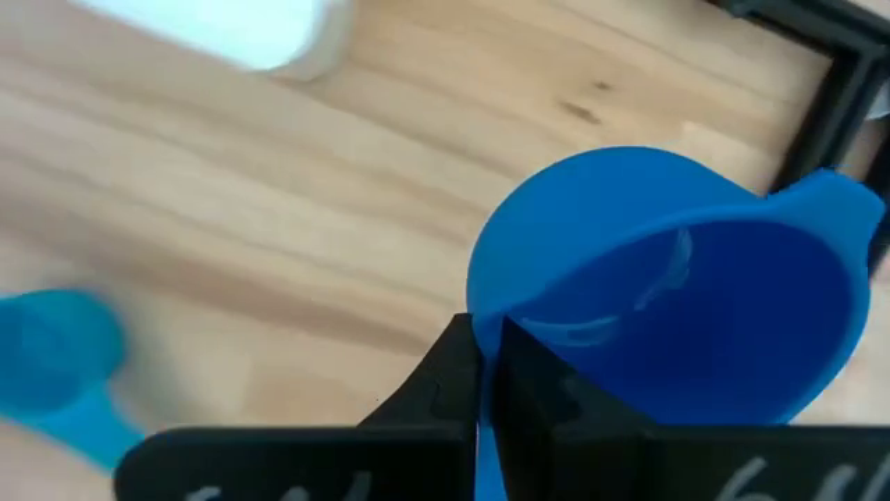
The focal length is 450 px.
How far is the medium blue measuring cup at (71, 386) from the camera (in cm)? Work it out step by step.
Physical size: about 9.2 cm
Endpoints: (71, 290), (71, 447)
Size in pixels = 447 - 290 = 157 px
Depth = focal length * physical size / size in pixels = 450 * 9.2 / 157 = 26.4 cm
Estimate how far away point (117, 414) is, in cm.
25.8
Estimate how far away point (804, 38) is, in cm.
28.0
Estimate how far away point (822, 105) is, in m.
0.29
